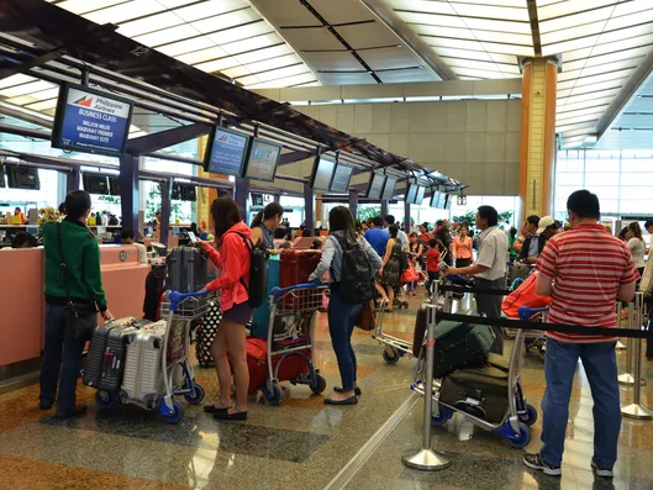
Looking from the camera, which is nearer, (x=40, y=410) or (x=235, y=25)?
(x=40, y=410)

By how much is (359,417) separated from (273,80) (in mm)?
29692

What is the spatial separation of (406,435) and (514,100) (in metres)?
28.6

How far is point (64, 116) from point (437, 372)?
4306 mm

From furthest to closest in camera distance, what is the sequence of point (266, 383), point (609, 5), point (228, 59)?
1. point (228, 59)
2. point (609, 5)
3. point (266, 383)

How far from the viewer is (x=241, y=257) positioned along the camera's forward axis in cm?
461

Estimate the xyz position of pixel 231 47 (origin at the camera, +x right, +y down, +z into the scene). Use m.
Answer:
(-3.81, -7.93, 26.52)

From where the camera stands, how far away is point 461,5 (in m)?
19.3

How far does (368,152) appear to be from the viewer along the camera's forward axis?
596 inches

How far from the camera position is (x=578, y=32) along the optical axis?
2193cm

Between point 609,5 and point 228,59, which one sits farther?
point 228,59

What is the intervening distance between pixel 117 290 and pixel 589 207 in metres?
4.45

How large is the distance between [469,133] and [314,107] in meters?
7.97

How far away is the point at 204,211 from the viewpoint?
33866 mm

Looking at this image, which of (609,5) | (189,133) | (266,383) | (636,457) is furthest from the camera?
(609,5)

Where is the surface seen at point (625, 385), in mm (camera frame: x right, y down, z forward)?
(2868, 1351, 6370)

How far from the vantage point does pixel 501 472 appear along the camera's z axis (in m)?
3.90

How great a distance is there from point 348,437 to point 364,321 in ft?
5.71

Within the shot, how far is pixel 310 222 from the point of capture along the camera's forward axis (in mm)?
16092

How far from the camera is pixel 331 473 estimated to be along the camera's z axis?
3.76m

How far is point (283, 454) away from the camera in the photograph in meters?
4.05

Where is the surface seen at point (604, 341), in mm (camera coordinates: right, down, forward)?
(1574, 546, 3760)
